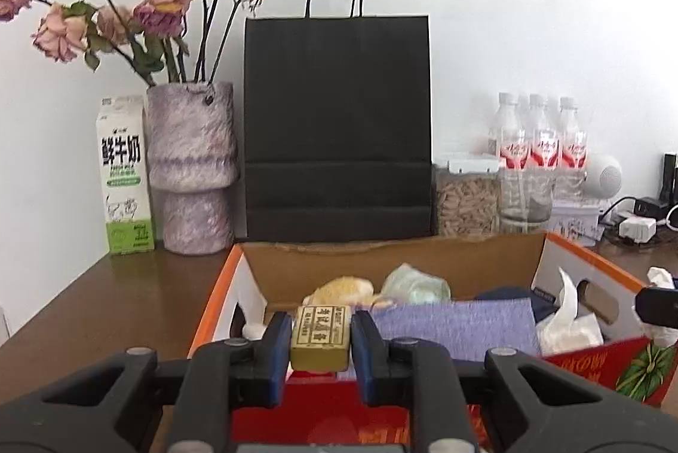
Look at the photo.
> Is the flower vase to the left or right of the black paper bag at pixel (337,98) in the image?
left
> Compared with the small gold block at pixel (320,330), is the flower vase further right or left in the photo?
left
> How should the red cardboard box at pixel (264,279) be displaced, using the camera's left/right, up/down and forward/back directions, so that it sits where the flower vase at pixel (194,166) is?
11.6 centimeters left, then 12.9 centimeters up, then 14.9 centimeters forward
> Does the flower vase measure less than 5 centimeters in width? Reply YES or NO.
NO
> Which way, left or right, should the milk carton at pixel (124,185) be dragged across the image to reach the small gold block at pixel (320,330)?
right
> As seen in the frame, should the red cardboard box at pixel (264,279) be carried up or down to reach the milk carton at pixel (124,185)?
up
